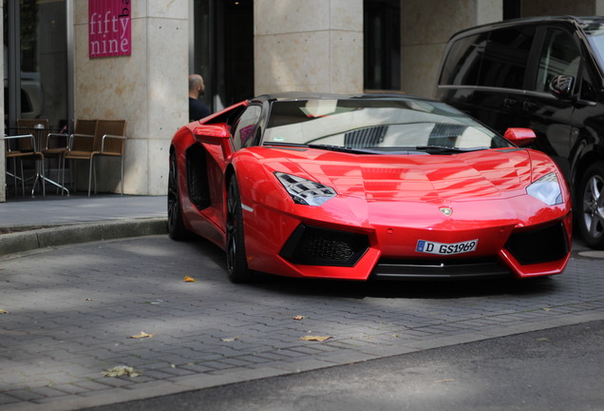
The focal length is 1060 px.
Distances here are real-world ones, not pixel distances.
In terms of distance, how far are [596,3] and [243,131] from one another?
14.5 m

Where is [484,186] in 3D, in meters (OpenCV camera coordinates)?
(1.17, -0.12, 6.77)

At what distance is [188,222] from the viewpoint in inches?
360

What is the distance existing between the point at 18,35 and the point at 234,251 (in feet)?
31.4

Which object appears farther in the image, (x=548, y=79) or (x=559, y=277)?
(x=548, y=79)

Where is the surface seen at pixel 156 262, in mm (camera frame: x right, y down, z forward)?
(-1146, 444, 8344)

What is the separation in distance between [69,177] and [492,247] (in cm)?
1013

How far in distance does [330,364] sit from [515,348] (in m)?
1.00

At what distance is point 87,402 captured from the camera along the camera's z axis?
4113 mm

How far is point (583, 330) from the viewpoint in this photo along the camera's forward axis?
5641mm

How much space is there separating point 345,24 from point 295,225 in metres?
9.68

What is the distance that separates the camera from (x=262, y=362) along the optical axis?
4.83 metres

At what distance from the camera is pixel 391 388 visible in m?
4.36

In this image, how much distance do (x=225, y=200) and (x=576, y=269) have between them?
2.70 m

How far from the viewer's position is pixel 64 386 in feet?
14.4

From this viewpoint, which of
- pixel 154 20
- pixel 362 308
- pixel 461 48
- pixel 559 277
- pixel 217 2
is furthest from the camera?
pixel 217 2

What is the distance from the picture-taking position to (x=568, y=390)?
4.37 meters

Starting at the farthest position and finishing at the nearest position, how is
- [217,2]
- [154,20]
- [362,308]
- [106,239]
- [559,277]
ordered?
[217,2], [154,20], [106,239], [559,277], [362,308]

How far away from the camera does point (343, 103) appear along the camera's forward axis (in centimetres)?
802

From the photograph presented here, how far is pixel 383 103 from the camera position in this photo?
8094 millimetres

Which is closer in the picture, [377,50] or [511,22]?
[511,22]

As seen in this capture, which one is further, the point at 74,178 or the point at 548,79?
the point at 74,178

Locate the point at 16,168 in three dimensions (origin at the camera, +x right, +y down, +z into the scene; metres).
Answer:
(-4.03, -0.52, 14.98)
